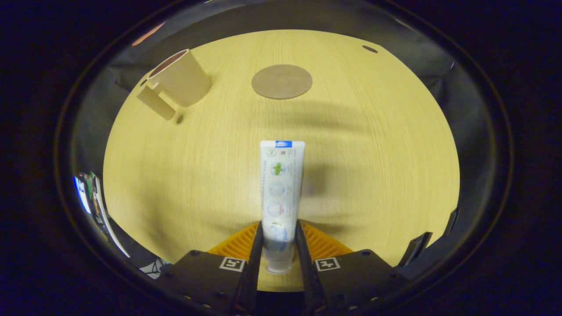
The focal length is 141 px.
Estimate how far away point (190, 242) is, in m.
0.13
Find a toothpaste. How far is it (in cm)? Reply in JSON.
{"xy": [280, 193], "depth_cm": 10.8}
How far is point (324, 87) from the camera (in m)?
0.18
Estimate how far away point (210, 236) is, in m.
0.14
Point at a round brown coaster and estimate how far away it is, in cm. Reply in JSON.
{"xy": [281, 81], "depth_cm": 18.1}
